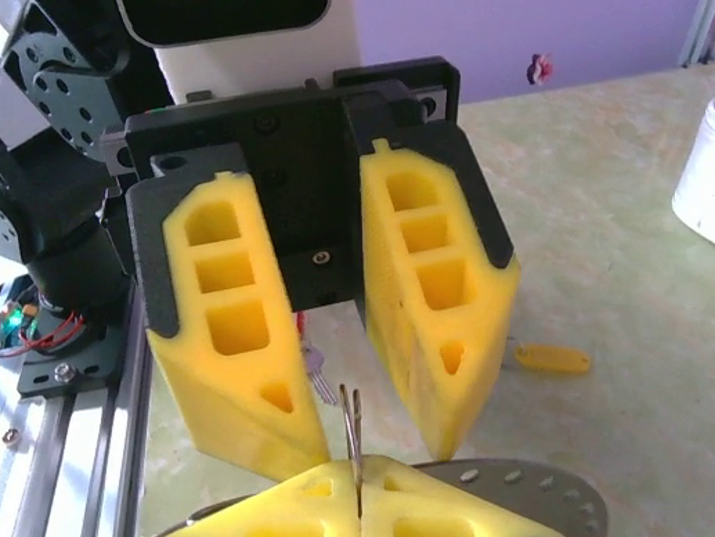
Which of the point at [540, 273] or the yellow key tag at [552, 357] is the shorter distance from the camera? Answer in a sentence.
Checking the point at [540, 273] against the yellow key tag at [552, 357], the one with less depth is the yellow key tag at [552, 357].
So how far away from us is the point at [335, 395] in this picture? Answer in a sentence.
The image puts the point at [335, 395] at a depth of 13.9 inches.
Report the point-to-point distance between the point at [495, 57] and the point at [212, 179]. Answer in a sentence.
A straight line from the point at [495, 57] to the point at [212, 179] would be 27.2 inches long.
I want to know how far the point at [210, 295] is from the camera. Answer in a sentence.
The point at [210, 295] has a depth from the camera of 4.0 inches.
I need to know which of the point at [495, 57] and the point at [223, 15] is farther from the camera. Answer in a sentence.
In terms of distance to the camera, between the point at [495, 57] and the point at [223, 15] the larger belongs to the point at [495, 57].
